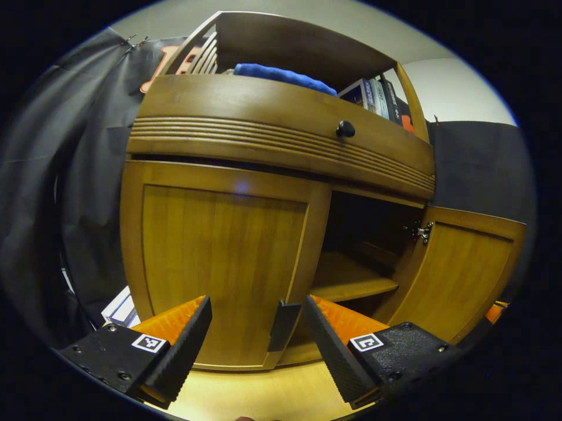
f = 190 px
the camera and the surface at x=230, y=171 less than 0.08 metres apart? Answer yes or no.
No.
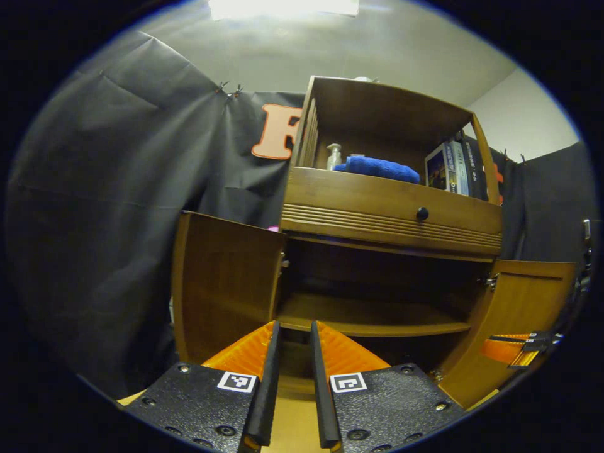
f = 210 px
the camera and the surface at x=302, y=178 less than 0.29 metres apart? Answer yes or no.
No.
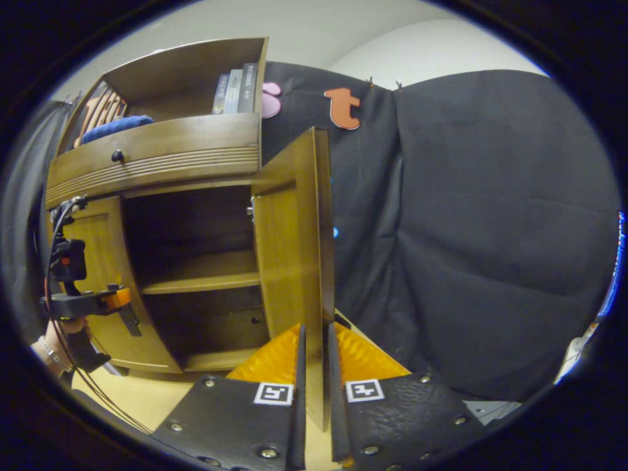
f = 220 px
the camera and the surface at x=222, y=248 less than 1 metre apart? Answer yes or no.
Yes.
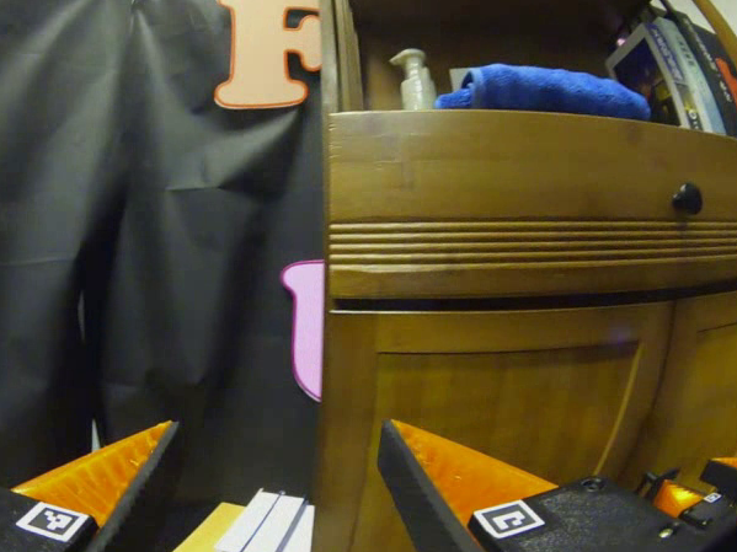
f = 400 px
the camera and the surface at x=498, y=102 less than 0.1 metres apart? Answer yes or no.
No.
